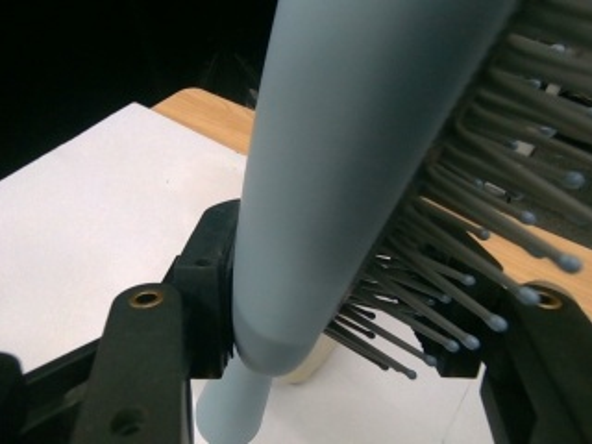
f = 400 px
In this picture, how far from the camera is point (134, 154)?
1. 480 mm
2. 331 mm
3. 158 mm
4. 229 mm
1.
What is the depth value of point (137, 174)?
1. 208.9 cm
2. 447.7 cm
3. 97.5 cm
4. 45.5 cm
4.
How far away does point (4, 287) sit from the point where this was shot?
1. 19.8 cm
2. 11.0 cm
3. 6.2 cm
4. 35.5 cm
4.
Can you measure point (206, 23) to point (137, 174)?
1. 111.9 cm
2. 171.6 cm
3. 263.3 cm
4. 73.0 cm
1.
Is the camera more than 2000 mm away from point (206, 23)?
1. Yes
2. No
2.
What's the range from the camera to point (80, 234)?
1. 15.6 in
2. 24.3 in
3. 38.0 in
1.
